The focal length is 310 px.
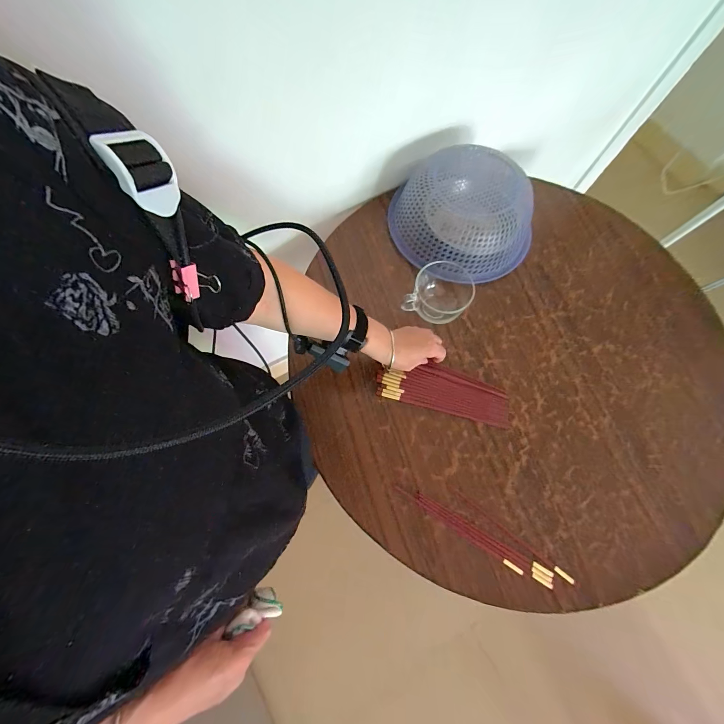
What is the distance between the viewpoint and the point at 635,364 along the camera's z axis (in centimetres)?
60.2

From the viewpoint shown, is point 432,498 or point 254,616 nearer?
point 254,616

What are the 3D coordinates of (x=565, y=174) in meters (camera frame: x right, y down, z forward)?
(0.733, -0.675, 1.115)

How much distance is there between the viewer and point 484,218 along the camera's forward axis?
561 mm

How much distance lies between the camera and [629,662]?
4.134ft

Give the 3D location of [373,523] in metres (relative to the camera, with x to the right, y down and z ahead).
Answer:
(0.018, 0.261, 0.502)

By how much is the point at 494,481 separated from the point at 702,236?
149.2 cm

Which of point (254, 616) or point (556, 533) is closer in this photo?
point (254, 616)

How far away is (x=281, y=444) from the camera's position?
0.47 m

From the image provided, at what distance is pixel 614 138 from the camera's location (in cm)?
103.2

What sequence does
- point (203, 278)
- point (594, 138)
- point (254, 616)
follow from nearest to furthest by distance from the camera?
point (203, 278) < point (254, 616) < point (594, 138)

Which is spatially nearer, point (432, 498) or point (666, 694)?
point (432, 498)

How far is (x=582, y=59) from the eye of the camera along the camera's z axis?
0.68 metres

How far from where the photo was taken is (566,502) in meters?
0.52

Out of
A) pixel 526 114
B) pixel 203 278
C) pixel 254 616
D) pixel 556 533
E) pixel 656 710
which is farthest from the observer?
pixel 656 710

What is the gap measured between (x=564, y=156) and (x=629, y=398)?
880 millimetres

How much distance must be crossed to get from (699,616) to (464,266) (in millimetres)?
1775

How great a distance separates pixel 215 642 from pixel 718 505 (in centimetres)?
78.9

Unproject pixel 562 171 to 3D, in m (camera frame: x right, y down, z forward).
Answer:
(0.705, -0.673, 1.092)

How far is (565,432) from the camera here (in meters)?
0.55

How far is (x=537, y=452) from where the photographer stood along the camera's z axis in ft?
1.77

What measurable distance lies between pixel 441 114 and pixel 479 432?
2.724 ft

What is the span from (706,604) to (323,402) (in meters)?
1.84
